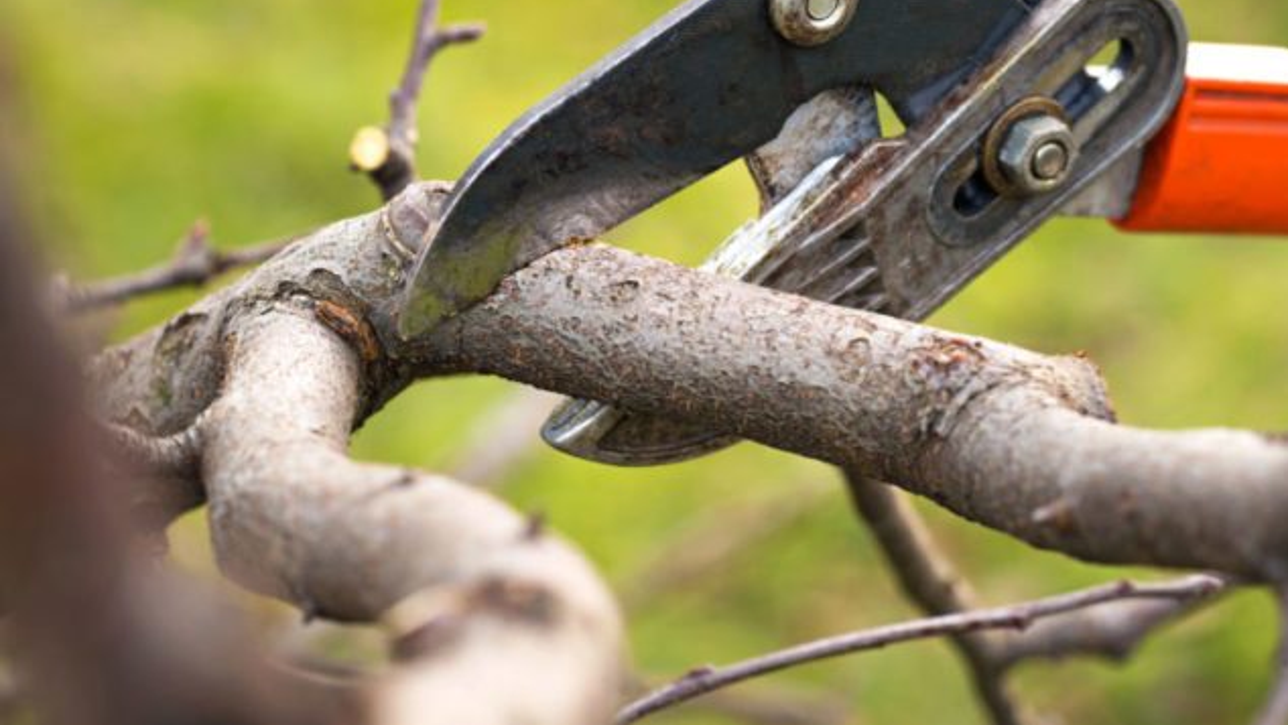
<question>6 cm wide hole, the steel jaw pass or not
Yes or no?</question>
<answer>yes</answer>
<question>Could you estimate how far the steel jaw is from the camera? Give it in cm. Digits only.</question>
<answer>46.5</answer>
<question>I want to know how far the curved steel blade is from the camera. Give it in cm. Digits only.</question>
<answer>44.2</answer>
